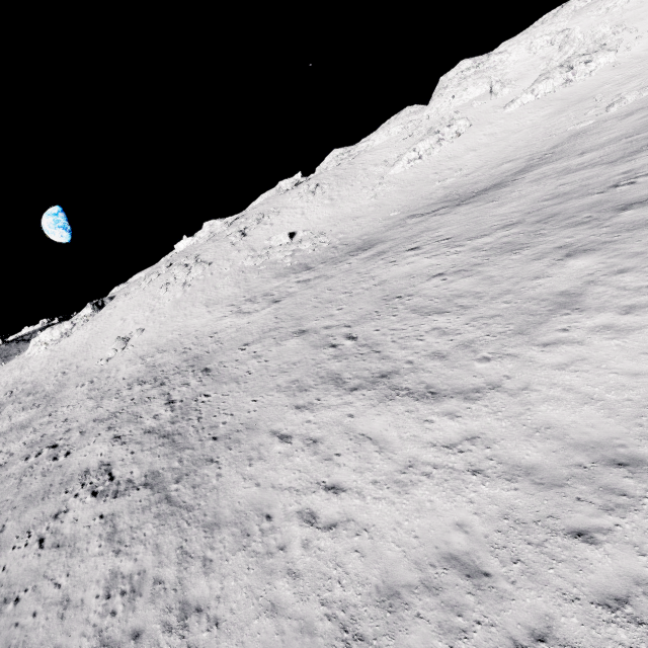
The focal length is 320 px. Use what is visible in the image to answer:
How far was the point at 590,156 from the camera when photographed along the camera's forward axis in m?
22.9

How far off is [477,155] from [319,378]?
36.6m

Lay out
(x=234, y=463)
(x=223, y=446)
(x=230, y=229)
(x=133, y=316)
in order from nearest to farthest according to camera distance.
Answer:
(x=234, y=463) < (x=223, y=446) < (x=133, y=316) < (x=230, y=229)

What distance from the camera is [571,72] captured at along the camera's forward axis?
124 feet

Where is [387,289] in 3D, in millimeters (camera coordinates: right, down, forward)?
(3738, -2064, 19141)

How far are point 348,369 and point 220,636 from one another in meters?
9.23

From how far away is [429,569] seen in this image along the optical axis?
23.0ft

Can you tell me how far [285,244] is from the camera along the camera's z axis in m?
38.3

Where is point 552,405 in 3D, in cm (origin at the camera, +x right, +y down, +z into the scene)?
(629, 225, 893)

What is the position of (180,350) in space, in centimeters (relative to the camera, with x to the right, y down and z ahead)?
(-1181, 221, 2670)

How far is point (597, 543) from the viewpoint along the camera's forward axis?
620cm

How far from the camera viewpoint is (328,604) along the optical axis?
284 inches

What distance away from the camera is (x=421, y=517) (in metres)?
7.95

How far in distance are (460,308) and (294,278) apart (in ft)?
60.6

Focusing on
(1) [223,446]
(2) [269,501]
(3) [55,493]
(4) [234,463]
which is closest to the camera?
(2) [269,501]

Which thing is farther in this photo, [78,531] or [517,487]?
[78,531]

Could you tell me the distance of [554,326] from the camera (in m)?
11.1

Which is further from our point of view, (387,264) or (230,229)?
(230,229)

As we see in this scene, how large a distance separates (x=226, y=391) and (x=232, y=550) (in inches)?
339

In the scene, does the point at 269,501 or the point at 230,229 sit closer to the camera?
the point at 269,501

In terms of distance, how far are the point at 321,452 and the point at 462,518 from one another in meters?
4.76

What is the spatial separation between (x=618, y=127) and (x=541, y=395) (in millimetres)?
30062

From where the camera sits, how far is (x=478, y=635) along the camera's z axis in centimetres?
582
